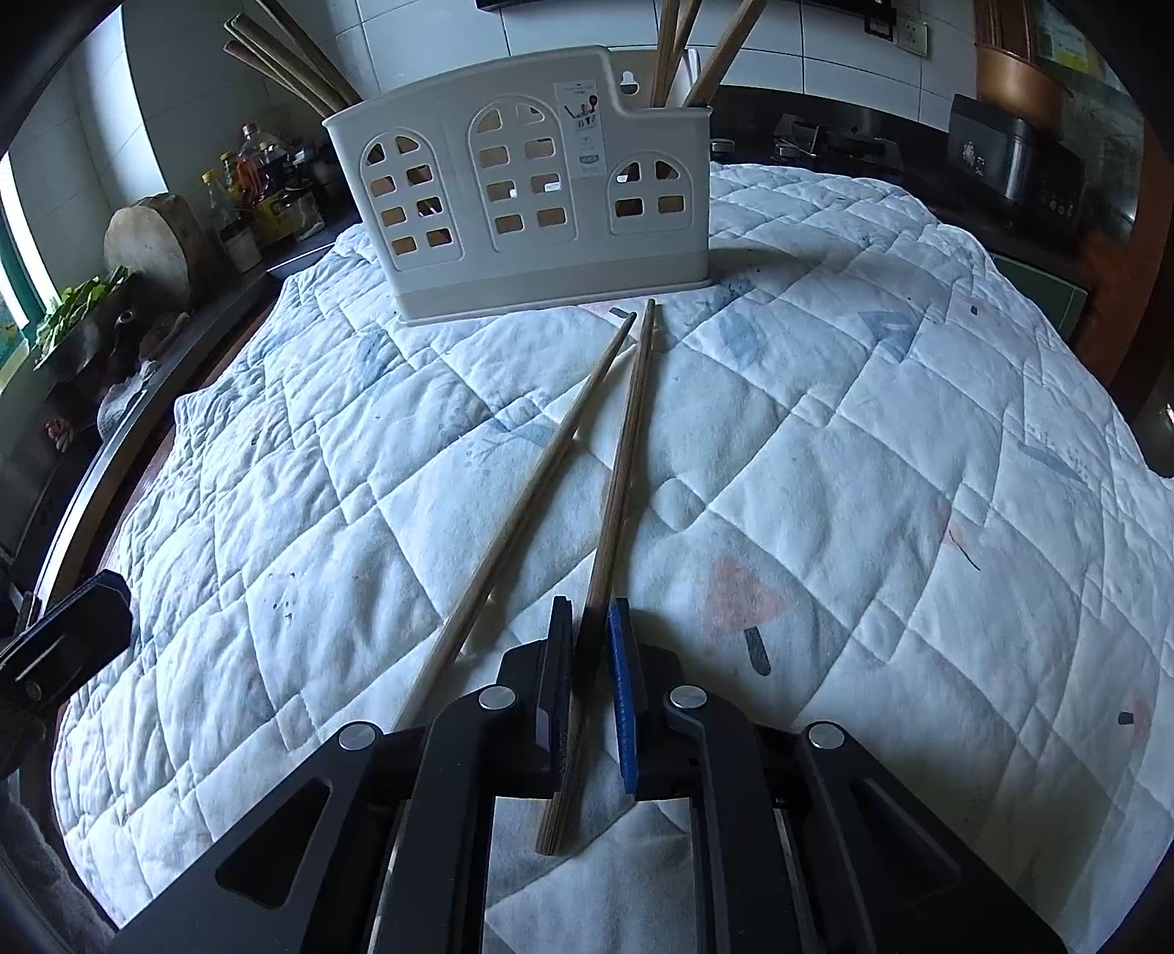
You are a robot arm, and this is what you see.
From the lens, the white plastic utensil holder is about 17.9 centimeters away.
